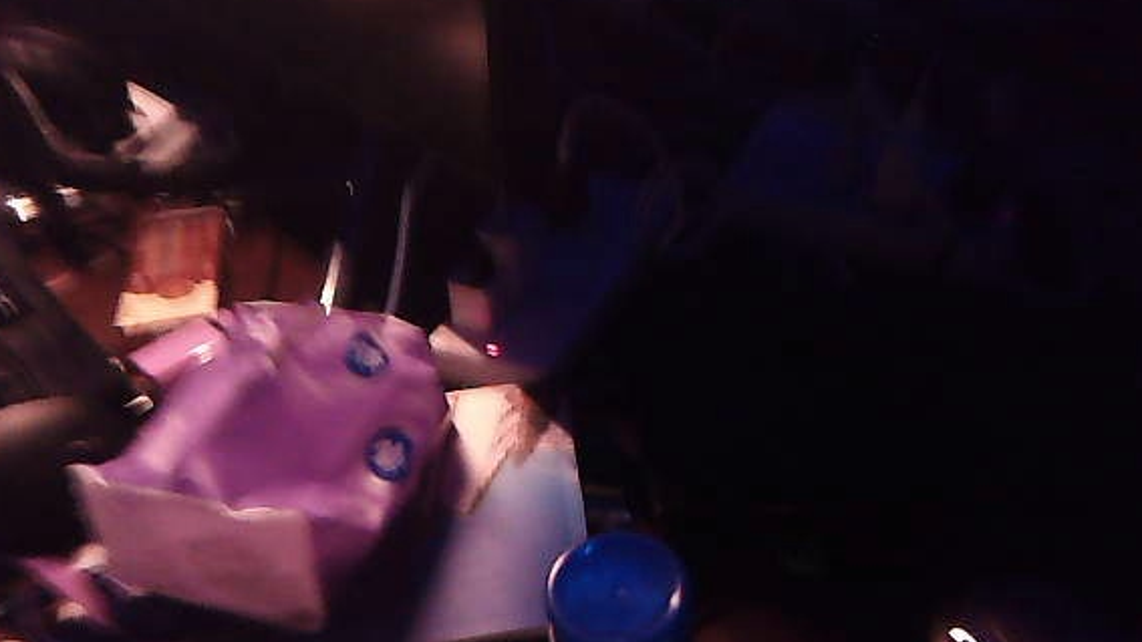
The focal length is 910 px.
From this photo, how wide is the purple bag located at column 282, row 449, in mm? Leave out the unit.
105
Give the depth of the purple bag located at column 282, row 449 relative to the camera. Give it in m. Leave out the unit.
0.372
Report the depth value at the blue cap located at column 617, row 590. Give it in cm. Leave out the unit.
23.3
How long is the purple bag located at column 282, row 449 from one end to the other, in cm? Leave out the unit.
14.8
